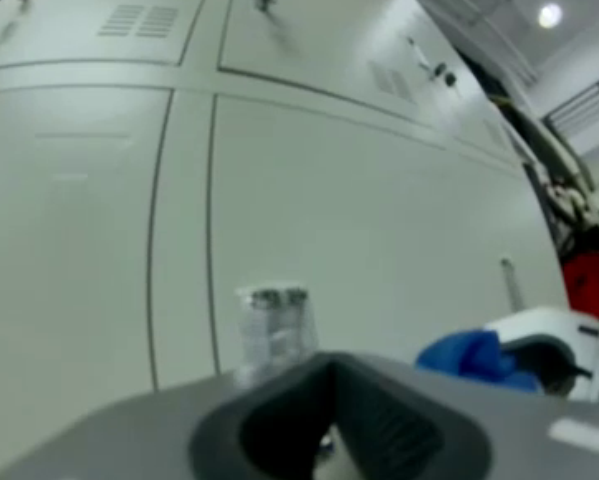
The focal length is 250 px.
If you measured from the camera, would the spot at pixel (462,47) or the spot at pixel (442,308) be closer? -> Comparing how far the spot at pixel (462,47) and the spot at pixel (442,308) are from the camera, the nearer is the spot at pixel (442,308).
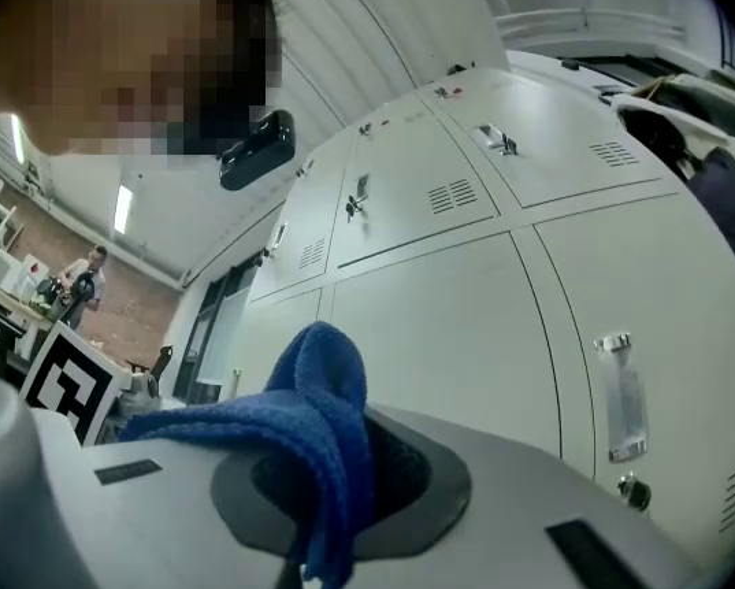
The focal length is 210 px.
If you measured from the camera, would the spot at pixel (196,351) or the spot at pixel (529,347) be closer? -> Comparing how far the spot at pixel (196,351) and the spot at pixel (529,347) are from the camera, the nearer is the spot at pixel (529,347).
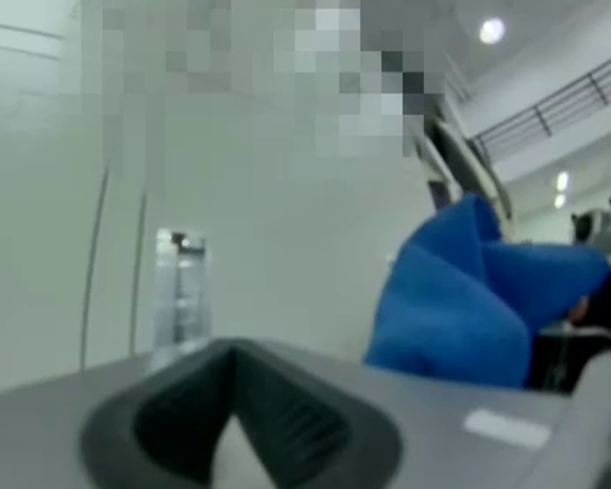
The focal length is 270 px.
If you measured from the camera, would the spot at pixel (339,353) or the spot at pixel (414,175) be closer? -> Comparing how far the spot at pixel (339,353) and the spot at pixel (414,175) are from the camera, the nearer is the spot at pixel (339,353).
